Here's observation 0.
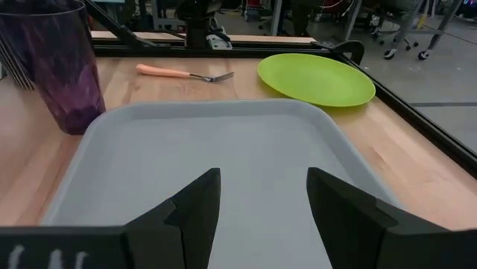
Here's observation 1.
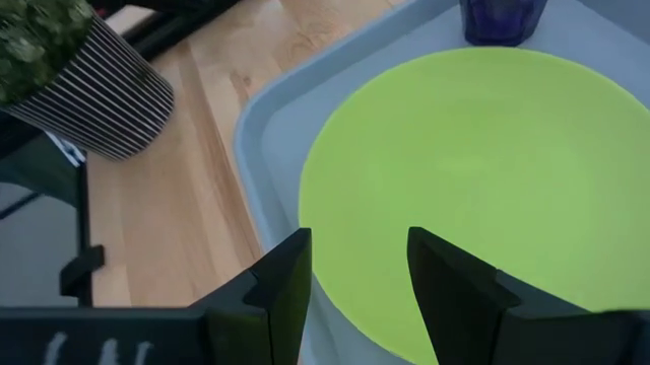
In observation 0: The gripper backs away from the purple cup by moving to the right.
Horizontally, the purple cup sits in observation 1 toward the right.
